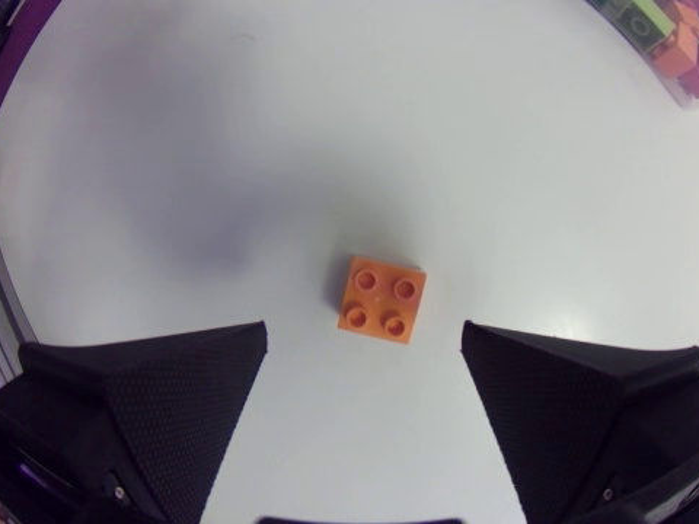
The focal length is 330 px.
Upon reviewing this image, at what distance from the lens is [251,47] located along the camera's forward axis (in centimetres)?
15.4

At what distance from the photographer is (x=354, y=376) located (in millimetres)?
160

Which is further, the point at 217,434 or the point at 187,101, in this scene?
the point at 187,101

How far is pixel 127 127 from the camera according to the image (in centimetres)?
16.9

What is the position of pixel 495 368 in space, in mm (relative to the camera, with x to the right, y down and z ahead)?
(41, 31, 84)

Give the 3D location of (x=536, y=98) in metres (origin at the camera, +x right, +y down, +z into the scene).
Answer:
(0.096, -0.084, 0.136)

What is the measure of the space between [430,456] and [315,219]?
5.63 inches

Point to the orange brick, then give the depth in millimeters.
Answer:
[382,297], 136 millimeters

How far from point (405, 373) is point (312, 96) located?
14.7cm

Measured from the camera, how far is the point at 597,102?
5.14 inches

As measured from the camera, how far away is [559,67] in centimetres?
13.2

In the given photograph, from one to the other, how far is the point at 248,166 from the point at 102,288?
0.137 m

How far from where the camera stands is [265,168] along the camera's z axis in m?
0.158

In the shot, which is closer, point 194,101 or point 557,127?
point 557,127

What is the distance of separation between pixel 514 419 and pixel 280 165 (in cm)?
14.6

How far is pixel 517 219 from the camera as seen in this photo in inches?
5.66

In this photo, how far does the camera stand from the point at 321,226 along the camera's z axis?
0.157m

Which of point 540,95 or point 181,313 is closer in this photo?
point 540,95
